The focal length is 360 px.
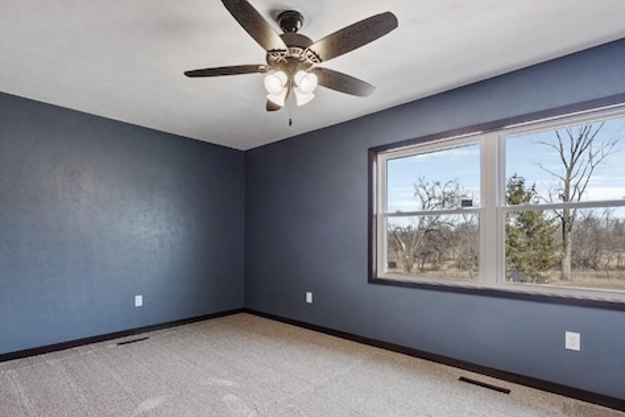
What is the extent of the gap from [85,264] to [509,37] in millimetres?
4119

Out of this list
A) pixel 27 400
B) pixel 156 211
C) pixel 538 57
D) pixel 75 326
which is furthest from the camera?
pixel 156 211

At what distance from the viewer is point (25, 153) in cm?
318

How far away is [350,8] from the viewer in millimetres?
2136

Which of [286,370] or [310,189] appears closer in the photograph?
[286,370]

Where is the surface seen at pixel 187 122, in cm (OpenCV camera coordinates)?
(-141, -95, 398)

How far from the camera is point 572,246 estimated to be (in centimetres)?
279

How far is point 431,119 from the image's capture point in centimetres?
346

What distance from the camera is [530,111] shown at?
9.61 feet

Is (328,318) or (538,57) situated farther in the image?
(328,318)

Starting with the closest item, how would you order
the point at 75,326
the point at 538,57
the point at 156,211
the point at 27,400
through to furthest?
the point at 27,400 < the point at 538,57 < the point at 75,326 < the point at 156,211

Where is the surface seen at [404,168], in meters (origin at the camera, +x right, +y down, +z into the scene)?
(0.91, -0.39, 3.76)

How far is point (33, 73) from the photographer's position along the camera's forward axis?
2744mm

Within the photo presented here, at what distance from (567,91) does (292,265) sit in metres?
3.12

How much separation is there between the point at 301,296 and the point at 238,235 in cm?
138

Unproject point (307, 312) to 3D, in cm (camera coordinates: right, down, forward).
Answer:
(-7, 128, 427)

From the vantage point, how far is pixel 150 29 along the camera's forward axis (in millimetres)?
2239

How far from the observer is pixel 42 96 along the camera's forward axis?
126 inches

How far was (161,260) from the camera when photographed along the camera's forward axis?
13.6 feet

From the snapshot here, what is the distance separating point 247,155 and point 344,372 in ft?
11.1

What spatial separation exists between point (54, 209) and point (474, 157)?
13.0 feet

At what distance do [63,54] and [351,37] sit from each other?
2.05 meters

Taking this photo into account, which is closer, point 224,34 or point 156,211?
point 224,34
